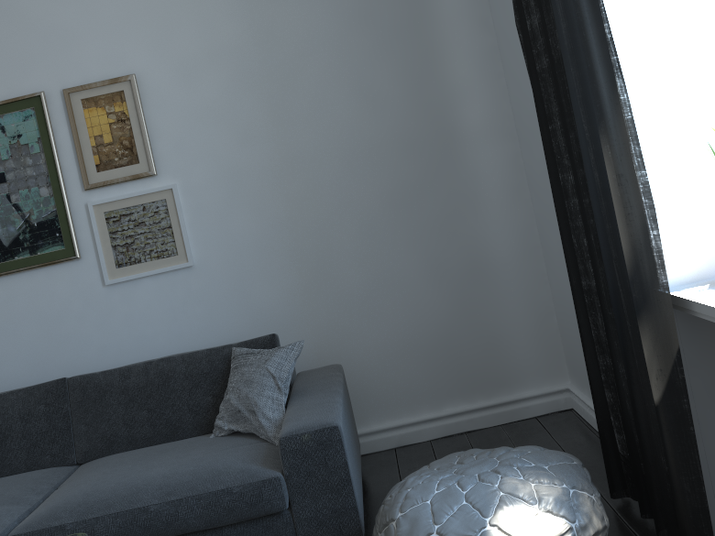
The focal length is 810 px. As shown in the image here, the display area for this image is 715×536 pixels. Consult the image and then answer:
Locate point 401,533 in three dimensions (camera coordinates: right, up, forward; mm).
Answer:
(120, -730, 2294)

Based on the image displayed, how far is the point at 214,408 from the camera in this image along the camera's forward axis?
11.5 feet

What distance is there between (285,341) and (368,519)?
104 cm

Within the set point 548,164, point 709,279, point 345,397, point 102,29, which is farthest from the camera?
point 102,29

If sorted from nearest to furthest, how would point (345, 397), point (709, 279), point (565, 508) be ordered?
point (565, 508) → point (709, 279) → point (345, 397)

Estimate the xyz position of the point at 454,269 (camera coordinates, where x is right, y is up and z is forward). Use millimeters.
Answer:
(469, -7, 3927)

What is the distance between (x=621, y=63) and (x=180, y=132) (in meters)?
2.24

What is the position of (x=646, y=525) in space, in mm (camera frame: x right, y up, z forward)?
(925, -820, 2656)

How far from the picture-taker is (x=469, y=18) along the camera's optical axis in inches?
151

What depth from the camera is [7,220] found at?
3.88 metres

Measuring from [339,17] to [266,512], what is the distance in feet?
7.48

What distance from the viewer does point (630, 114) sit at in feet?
6.93

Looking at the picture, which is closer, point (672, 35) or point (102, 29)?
point (672, 35)

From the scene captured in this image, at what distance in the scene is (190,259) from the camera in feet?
12.7

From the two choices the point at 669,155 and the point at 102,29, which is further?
the point at 102,29

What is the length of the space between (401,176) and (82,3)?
175 cm

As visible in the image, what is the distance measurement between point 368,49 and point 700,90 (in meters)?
1.85

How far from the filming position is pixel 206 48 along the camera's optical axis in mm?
3821

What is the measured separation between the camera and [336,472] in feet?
9.24

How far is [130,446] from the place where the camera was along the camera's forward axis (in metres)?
3.52

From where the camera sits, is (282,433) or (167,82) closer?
(282,433)

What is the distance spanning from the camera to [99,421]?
139 inches

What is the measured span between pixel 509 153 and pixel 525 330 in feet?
2.83
